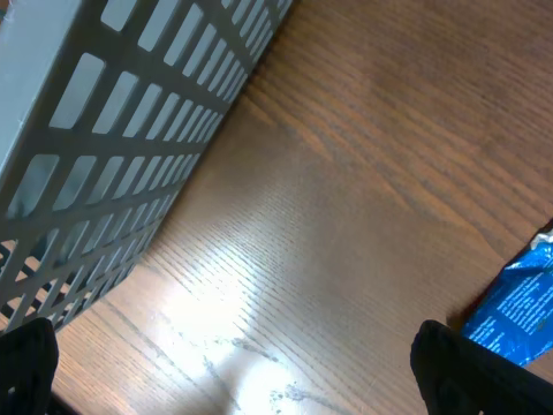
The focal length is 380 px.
To center the gripper on the blue packet @ (540, 303), go left or right?
right
how much further forward from the gripper tips to the blue packet @ (540, 303)
I need it in inches. Leave out the unit.
5.7
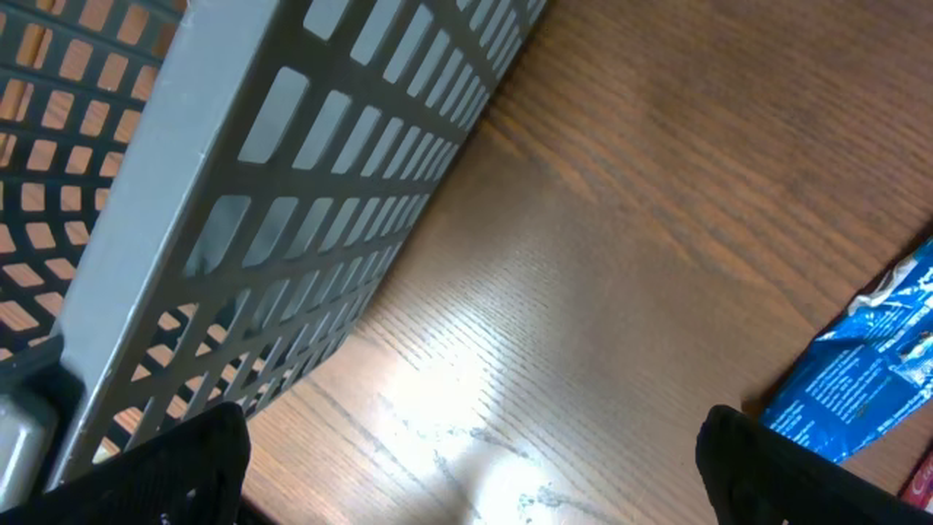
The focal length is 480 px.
To center the gripper on the blue packet @ (860, 384), go left or right?
right
how much further forward from the gripper tips to the blue packet @ (860, 384)
I need it in inches. Leave out the unit.
5.7
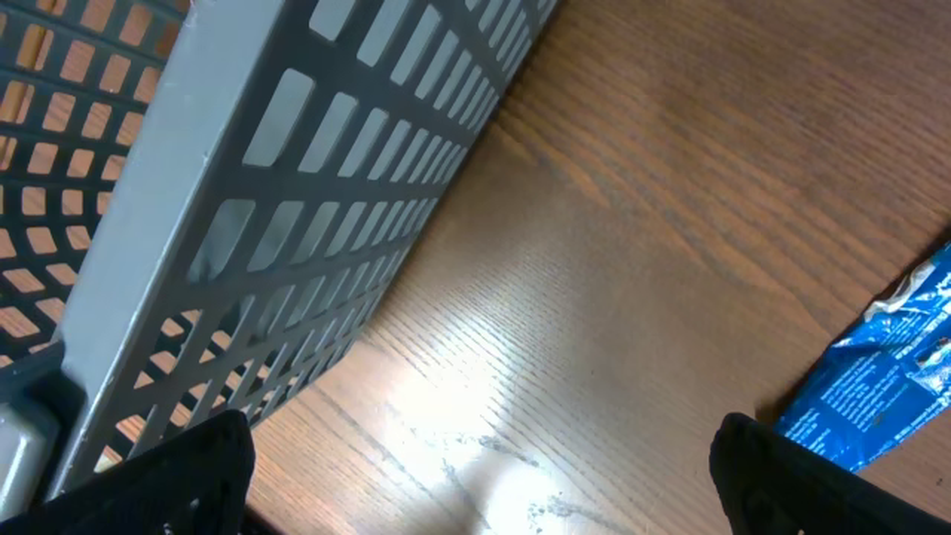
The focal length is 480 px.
To center the gripper on the blue snack packet @ (877, 391), go left or right?
right
how much further forward from the gripper tips to the blue snack packet @ (877, 391)
I need it in inches. Leave out the unit.
5.7
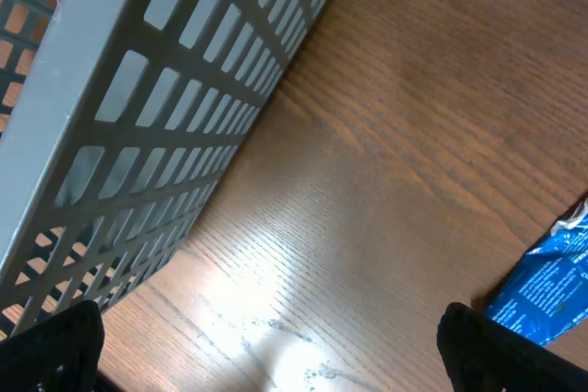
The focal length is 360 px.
To center the gripper on the blue packet @ (560, 286), go left or right?
right
how much further forward from the gripper tips to the blue packet @ (560, 286)
I need it in inches. Leave out the unit.
5.7
